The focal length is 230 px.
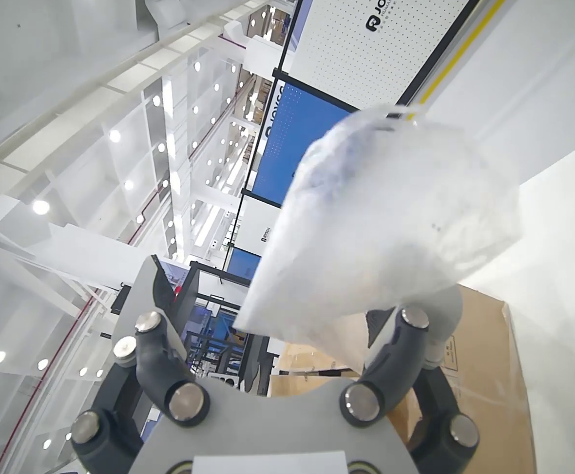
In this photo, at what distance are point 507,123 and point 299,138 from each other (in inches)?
53.87

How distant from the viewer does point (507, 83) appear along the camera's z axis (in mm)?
911

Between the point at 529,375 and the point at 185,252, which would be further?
the point at 185,252

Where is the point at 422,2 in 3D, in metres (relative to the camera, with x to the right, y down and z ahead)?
(0.844, -1.466, 1.288)

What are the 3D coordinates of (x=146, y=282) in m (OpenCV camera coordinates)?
(-0.058, 0.020, 0.096)

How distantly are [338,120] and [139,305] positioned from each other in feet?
6.338

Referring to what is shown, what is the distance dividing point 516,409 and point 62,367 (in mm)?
6113

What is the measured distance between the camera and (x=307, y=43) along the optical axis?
1.530m

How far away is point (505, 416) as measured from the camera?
201mm

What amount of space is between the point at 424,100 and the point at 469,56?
327 mm

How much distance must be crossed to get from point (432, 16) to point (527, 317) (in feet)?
6.274

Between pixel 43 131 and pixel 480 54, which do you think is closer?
pixel 480 54

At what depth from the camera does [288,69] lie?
1679mm

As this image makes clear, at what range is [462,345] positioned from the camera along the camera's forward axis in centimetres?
22.4

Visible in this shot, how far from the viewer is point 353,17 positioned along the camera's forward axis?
1406 millimetres

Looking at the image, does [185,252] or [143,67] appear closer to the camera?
[143,67]

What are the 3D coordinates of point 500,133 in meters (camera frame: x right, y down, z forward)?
(0.870, -0.420, 0.886)

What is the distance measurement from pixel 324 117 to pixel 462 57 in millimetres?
918

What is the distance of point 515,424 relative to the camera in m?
0.201

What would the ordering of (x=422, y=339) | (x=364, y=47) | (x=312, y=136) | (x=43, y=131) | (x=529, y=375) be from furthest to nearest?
1. (x=43, y=131)
2. (x=312, y=136)
3. (x=364, y=47)
4. (x=529, y=375)
5. (x=422, y=339)

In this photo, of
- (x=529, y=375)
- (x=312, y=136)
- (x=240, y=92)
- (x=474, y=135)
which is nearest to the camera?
(x=529, y=375)

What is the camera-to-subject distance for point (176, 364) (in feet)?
0.226

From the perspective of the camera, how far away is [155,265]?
0.105m
